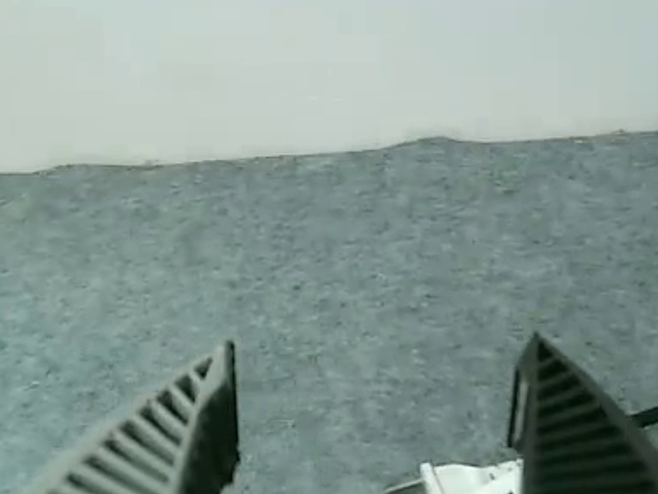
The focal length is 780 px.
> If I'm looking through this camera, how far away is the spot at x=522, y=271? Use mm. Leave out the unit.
378
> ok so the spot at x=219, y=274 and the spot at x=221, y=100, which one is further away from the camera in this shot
spot at x=221, y=100
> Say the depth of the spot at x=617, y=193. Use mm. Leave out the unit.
409
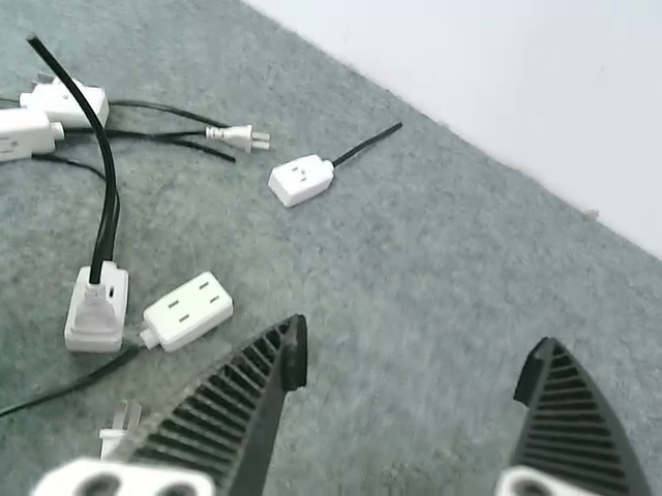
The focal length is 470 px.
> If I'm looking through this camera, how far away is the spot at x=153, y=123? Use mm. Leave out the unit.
387
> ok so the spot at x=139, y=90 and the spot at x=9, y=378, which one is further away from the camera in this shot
spot at x=139, y=90
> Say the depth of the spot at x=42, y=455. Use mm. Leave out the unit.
243
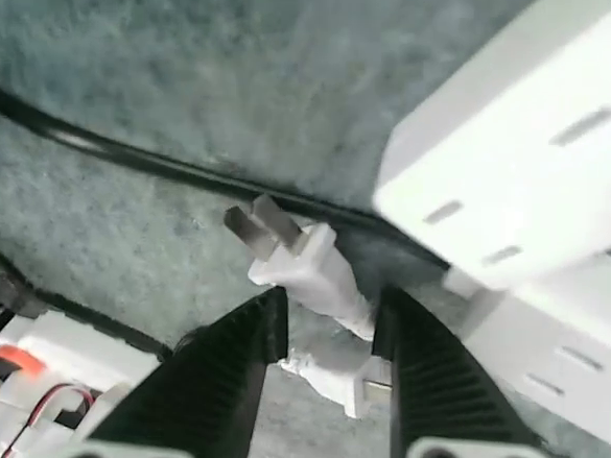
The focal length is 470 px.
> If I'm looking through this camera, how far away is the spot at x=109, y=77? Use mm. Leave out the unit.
101
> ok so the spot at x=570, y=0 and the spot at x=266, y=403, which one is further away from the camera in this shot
spot at x=266, y=403
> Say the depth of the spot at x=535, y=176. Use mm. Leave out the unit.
60
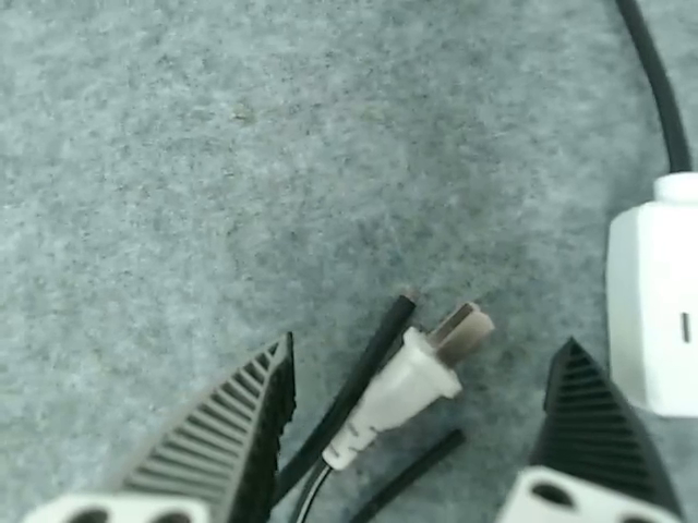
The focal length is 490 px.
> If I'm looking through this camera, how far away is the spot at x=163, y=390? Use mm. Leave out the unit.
139
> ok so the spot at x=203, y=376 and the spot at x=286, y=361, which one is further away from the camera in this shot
spot at x=203, y=376
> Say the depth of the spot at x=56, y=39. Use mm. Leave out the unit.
157
